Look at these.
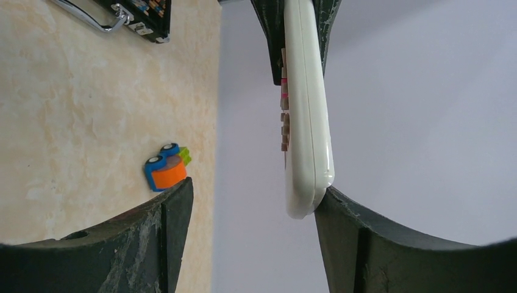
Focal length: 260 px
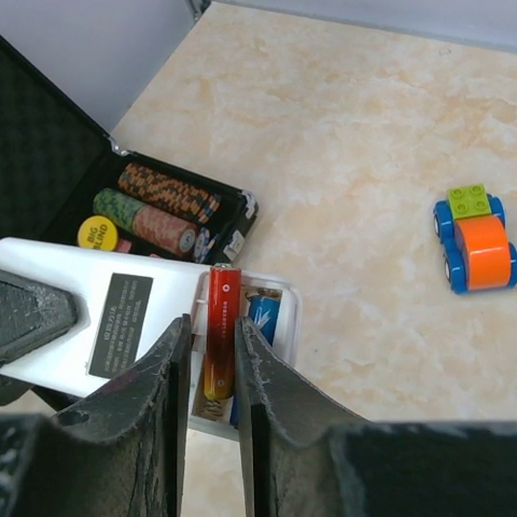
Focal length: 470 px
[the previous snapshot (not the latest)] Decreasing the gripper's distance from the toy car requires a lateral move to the left.
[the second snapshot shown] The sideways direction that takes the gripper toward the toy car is right.
